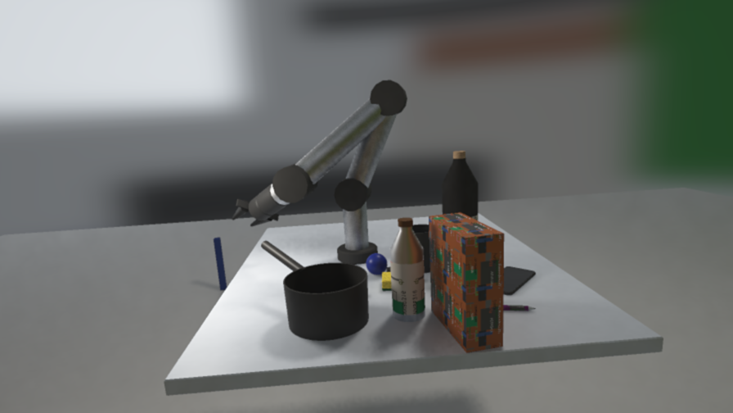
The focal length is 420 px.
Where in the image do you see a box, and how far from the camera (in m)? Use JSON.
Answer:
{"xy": [467, 279], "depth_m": 0.697}

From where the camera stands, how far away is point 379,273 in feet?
3.575

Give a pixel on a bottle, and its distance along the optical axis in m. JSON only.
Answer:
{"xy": [407, 274], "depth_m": 0.824}

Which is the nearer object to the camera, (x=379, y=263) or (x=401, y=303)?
(x=401, y=303)

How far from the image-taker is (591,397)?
1739 millimetres

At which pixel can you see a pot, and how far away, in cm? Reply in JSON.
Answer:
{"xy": [326, 307], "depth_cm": 77.7}

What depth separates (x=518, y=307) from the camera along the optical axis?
2.821 ft

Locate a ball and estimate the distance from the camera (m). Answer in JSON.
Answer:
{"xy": [376, 264], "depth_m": 1.079}

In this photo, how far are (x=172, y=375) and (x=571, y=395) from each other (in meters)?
1.661

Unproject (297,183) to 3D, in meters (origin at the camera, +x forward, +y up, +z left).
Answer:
(1.045, 0.056, 0.171)

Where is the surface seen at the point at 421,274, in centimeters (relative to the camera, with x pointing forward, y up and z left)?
(83.7, -13.4, -11.0)

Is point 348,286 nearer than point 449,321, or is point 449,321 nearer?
point 449,321

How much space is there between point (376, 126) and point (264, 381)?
0.684 meters

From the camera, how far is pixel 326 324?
2.576 feet

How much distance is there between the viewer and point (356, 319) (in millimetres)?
810

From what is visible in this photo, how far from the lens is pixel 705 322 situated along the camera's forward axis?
2272 millimetres

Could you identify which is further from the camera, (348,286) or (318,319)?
(348,286)

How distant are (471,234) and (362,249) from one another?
55.6 centimetres

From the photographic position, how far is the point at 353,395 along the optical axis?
1843 millimetres

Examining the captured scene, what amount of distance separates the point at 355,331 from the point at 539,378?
56.49 inches

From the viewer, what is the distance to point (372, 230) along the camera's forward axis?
1.548 metres
